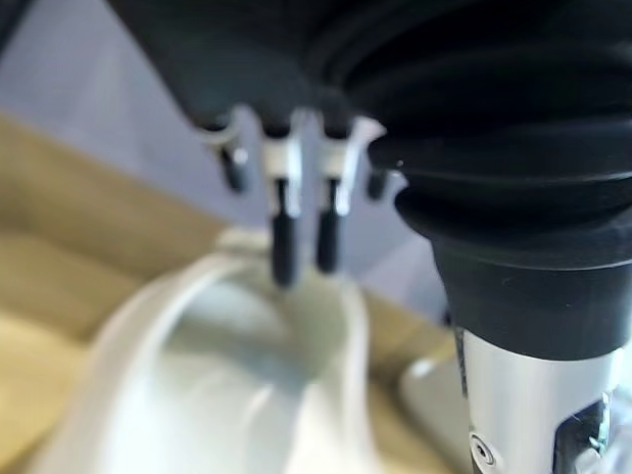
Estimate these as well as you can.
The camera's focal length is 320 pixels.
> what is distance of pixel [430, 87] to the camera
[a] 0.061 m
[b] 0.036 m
[a]
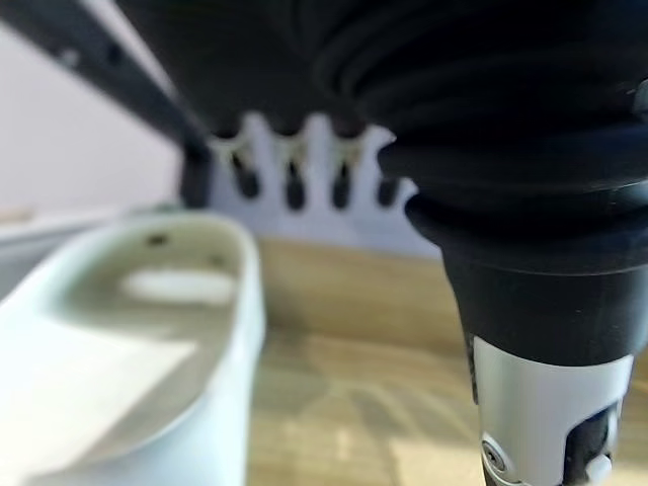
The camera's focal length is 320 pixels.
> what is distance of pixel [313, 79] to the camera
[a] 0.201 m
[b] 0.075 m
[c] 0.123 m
[b]
